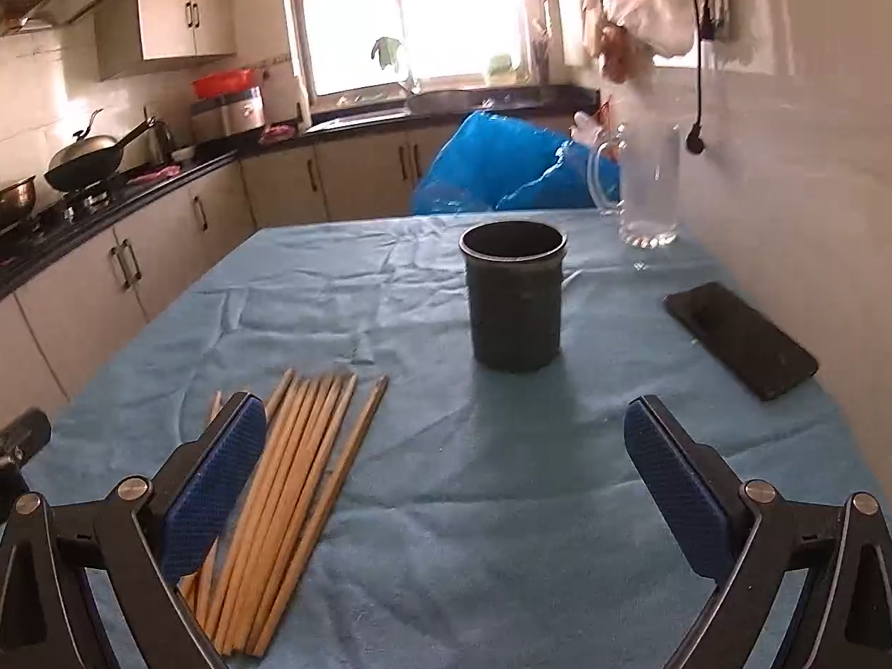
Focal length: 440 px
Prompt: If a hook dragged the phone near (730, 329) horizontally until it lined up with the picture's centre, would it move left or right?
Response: left

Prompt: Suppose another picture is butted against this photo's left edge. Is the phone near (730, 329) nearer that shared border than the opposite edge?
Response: no

